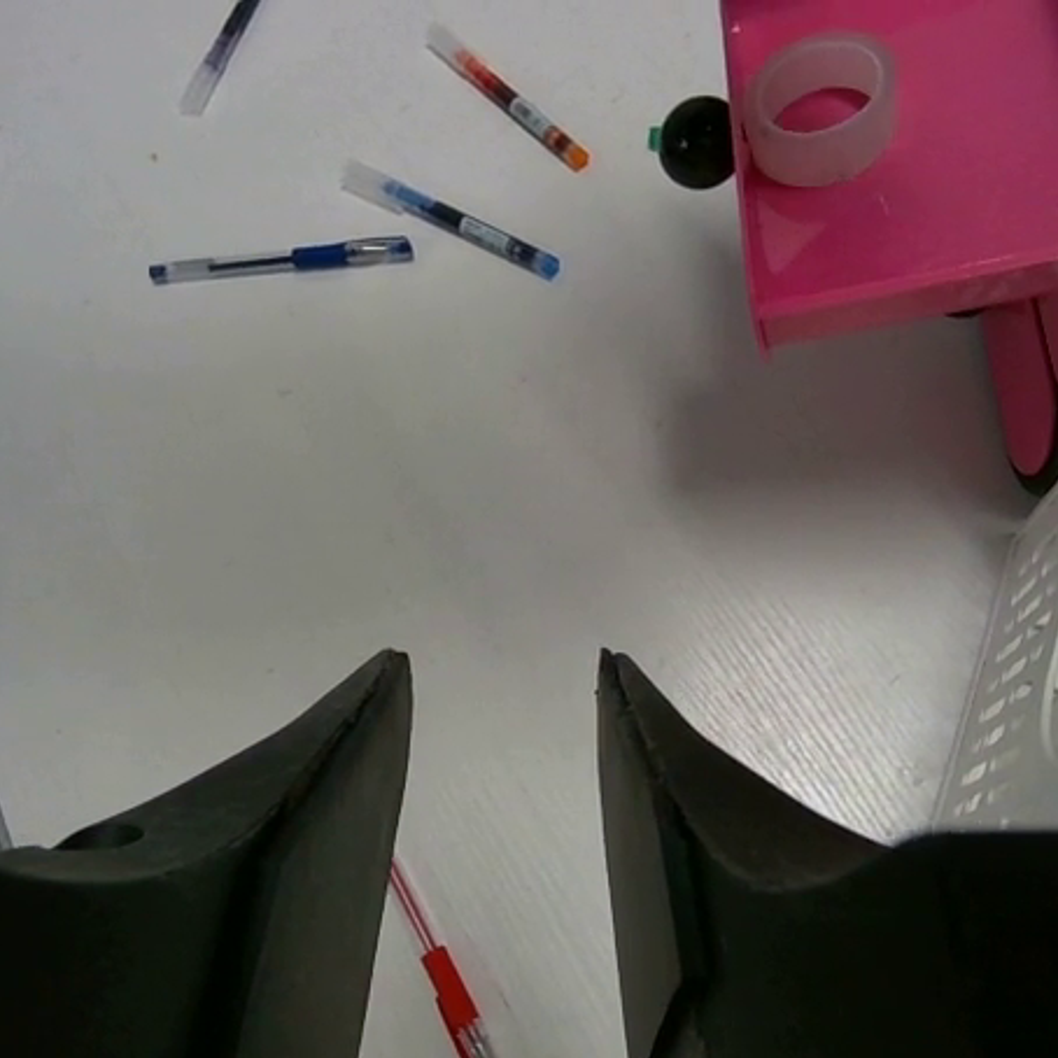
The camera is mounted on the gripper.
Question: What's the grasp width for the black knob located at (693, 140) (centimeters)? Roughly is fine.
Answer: Looks like 3 centimetres.

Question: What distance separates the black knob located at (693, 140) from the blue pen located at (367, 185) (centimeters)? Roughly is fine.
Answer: It's about 25 centimetres.

